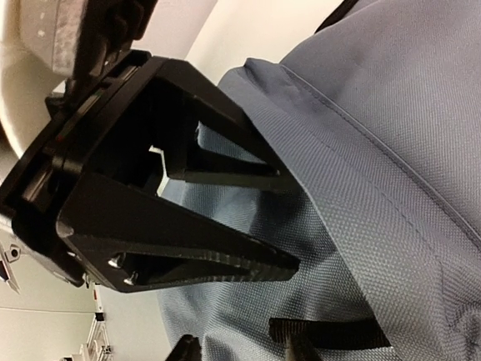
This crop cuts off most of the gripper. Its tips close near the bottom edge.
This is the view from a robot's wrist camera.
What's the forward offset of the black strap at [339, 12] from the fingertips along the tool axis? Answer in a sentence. In the pointing direction, the distance still to close between the jaws and the black strap at [339, 12] is 155 mm.
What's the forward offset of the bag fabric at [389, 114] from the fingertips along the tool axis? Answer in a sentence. In the pointing direction, the distance still to close between the jaws and the bag fabric at [389, 114] is 66 mm.
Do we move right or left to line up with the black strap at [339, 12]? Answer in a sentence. To grasp the black strap at [339, 12], the jaws have to slide right.
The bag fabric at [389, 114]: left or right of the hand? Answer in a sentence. With the gripper as reference, the bag fabric at [389, 114] sits to the right.
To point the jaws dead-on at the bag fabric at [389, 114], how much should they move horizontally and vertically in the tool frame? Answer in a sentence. In the gripper's frame, pointing the fingers straight at the bag fabric at [389, 114] calls for a shift of 67 mm to the right and 70 mm up.
